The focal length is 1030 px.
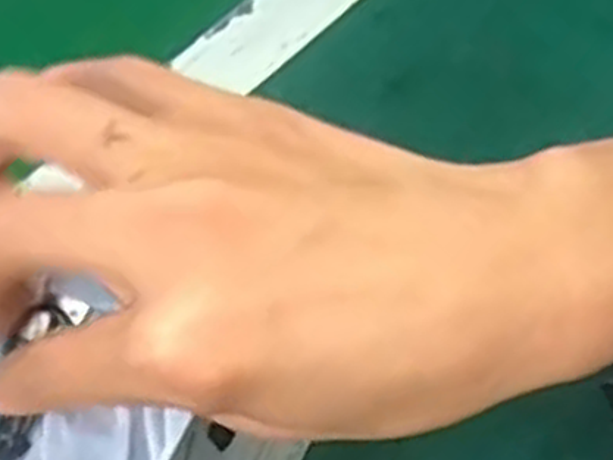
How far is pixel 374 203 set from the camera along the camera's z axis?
0.244 meters

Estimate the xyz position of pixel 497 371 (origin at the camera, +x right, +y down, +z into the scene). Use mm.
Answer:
(46, 34, 246)

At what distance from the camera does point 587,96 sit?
1.419 feet

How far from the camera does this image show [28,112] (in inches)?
9.58

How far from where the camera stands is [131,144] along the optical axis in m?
0.243

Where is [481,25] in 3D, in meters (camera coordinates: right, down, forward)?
(0.080, -0.093, 0.466)

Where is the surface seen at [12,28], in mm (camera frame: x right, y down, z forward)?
(-242, -172, 957)

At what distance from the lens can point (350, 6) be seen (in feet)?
1.611

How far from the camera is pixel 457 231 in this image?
24.6 cm

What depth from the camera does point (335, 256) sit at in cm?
23.3

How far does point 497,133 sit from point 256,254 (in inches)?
8.83

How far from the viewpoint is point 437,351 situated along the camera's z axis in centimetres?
23.8

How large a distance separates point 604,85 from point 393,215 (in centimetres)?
22.8

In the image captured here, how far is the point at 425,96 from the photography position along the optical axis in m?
0.442
